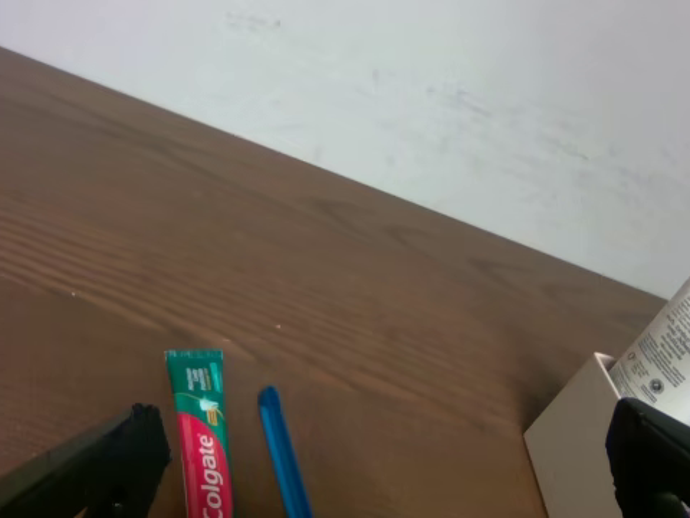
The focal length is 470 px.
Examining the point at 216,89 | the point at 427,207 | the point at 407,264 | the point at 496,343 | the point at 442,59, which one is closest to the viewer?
the point at 496,343

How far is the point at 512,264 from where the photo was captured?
577mm

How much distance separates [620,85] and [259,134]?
44.0cm

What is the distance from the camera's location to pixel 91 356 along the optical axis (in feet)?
0.938

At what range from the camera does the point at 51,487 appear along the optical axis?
0.216 ft

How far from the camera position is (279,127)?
59.6 cm

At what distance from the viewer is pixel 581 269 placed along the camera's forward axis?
64.0 centimetres

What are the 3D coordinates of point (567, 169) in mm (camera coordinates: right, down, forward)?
(284, -115, 577)

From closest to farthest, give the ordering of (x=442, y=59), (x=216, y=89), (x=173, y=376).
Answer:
(x=173, y=376)
(x=442, y=59)
(x=216, y=89)

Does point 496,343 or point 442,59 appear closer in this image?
point 496,343

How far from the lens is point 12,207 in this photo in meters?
0.365

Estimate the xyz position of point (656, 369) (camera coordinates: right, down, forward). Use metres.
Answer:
(0.183, 0.065, 0.260)

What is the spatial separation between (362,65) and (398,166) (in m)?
0.130

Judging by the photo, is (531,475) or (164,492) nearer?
(164,492)

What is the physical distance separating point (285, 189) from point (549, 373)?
33.7 centimetres

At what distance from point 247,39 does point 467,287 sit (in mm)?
379

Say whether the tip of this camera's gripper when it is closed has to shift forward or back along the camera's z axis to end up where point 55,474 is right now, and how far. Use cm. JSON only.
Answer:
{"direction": "back", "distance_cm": 2.8}

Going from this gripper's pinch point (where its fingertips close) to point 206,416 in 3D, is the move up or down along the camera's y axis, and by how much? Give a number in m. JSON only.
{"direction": "down", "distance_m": 0.051}

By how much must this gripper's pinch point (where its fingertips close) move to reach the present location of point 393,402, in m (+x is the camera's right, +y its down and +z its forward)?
(0.029, 0.068, 0.237)

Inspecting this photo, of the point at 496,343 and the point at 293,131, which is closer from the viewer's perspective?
the point at 496,343

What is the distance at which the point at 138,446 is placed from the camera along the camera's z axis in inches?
3.46

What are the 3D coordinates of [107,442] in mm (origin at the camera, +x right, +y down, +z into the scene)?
(-38, 30, 78)

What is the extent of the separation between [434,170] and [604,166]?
8.46 inches

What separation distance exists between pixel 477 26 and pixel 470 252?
25.7 centimetres

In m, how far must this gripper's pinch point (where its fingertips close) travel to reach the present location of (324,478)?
0.196

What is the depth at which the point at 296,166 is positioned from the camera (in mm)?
594

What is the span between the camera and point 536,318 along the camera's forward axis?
492 mm
